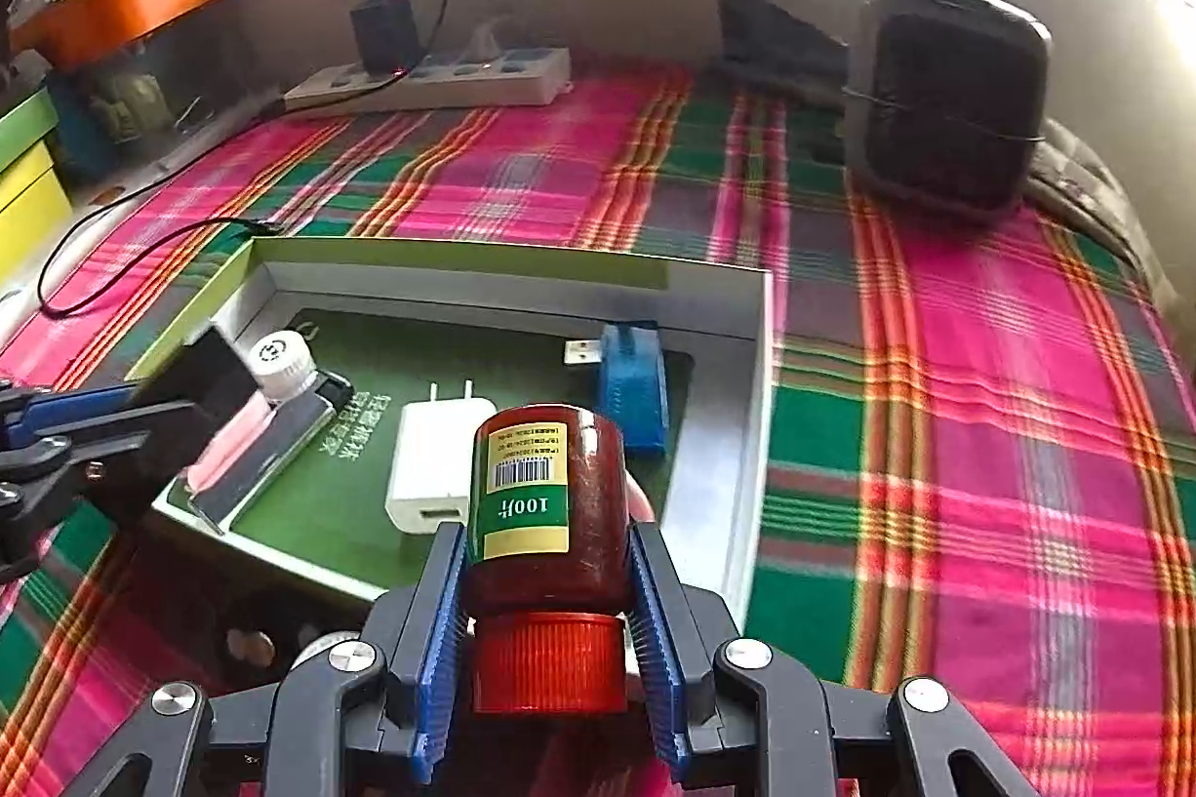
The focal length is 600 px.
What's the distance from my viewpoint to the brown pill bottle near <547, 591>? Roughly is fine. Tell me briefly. Approximately 4 inches.
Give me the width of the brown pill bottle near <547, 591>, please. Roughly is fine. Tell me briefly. It measures about 1 inch.
